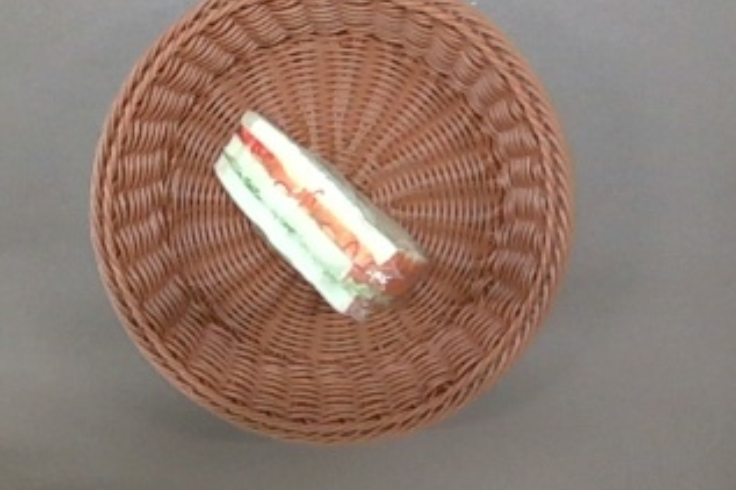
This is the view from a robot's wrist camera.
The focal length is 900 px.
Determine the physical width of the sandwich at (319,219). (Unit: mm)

53 millimetres.

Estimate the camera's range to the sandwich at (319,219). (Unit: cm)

49.9 centimetres.

